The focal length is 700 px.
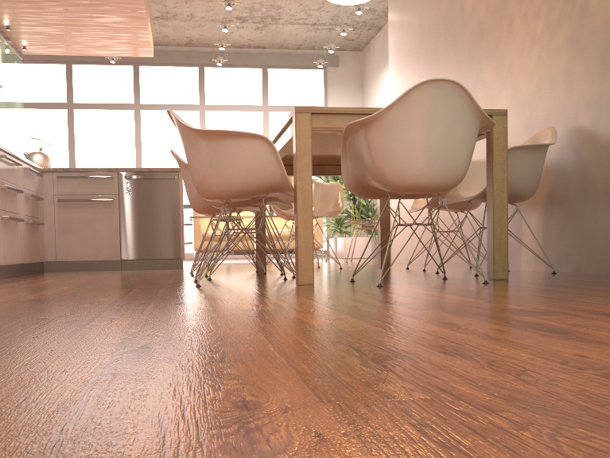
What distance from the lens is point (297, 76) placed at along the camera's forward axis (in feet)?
38.3

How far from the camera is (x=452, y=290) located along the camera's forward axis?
266 cm

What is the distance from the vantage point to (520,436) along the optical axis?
616 millimetres

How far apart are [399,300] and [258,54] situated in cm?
987

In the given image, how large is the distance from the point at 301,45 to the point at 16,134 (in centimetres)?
490

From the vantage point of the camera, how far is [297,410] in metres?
0.73

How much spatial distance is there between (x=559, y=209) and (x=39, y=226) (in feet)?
13.4

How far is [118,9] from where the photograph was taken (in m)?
7.28

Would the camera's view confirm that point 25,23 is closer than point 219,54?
Yes

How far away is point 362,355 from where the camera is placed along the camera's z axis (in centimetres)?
110

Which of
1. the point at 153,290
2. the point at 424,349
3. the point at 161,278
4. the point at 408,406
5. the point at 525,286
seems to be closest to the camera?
the point at 408,406

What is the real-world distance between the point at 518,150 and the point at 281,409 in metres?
3.41

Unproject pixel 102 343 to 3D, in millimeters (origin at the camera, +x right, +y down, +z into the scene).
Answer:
(-377, 214, 1295)

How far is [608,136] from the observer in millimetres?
3784

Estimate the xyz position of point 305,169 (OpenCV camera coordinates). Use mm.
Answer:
(4, -270, 3233)

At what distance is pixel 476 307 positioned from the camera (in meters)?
1.90

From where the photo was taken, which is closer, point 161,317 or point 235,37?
point 161,317

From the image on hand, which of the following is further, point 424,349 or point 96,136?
point 96,136

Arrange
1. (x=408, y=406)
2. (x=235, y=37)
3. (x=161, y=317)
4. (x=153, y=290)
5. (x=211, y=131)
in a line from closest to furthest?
(x=408, y=406)
(x=161, y=317)
(x=153, y=290)
(x=211, y=131)
(x=235, y=37)

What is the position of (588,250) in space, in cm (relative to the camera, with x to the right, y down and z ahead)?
(159, 12, 396)

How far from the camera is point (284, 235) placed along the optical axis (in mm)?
9683

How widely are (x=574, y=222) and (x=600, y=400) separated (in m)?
3.57

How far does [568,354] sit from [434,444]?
566 mm
